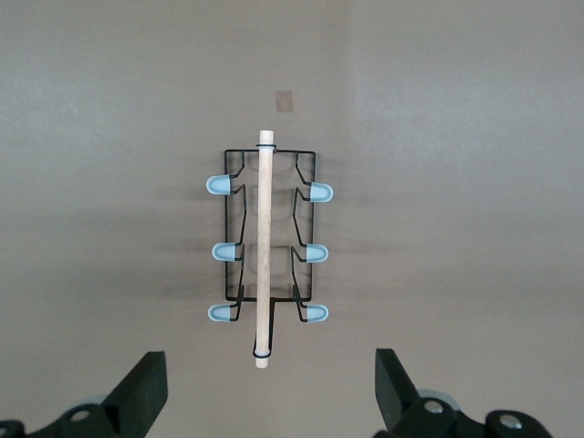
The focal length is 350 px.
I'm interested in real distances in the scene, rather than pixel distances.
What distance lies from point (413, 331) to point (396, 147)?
29.4 cm

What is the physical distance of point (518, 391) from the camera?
0.594 m

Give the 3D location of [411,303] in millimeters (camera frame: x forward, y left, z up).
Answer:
(560, -185, -128)

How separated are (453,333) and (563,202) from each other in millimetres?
265

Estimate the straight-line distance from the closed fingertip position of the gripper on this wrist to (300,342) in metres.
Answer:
0.421

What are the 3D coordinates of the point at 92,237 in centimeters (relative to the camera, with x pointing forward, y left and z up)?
(52.4, 30.1, -2.2)

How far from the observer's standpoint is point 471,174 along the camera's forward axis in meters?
0.528

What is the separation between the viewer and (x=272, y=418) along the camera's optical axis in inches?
23.10

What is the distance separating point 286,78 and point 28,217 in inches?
16.80

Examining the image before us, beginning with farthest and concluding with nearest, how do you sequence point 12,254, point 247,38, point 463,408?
point 463,408 > point 12,254 > point 247,38

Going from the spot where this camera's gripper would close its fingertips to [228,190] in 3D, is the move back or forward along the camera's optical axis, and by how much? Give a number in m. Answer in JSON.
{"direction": "forward", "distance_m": 0.205}

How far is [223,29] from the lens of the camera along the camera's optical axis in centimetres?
48.0

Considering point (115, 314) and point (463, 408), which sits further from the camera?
point (463, 408)

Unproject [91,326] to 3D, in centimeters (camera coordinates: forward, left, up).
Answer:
(54.8, 31.7, -16.1)

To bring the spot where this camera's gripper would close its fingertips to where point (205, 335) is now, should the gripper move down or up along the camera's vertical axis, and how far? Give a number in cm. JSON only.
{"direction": "down", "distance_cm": 11.5}

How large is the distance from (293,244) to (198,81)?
0.268 meters

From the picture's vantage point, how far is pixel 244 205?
0.522 metres

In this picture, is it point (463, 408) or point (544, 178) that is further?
point (463, 408)

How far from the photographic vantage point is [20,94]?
0.486 meters

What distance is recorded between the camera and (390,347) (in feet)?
1.876

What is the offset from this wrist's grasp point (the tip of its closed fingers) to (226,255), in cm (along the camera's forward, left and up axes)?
(22.0, 6.4, 2.6)

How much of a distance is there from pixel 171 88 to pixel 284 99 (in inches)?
6.25

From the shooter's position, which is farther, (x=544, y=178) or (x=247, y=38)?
(x=544, y=178)

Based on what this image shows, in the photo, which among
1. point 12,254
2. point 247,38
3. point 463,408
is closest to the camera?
point 247,38

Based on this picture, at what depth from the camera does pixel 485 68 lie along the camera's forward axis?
502 millimetres

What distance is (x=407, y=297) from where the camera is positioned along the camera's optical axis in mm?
558

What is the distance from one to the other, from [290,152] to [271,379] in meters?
0.363
